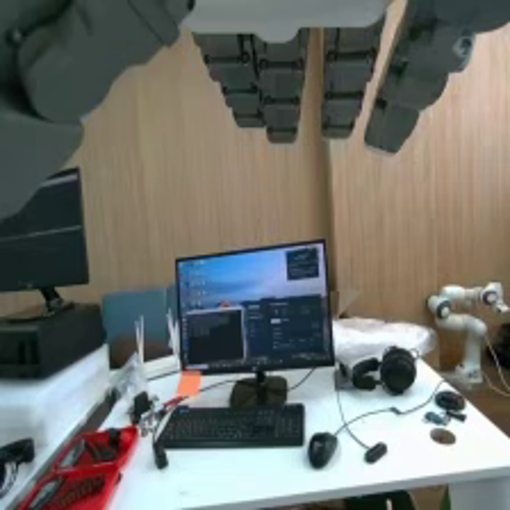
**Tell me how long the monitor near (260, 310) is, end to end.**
about 528 mm

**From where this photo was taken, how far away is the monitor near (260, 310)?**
about 1097 mm

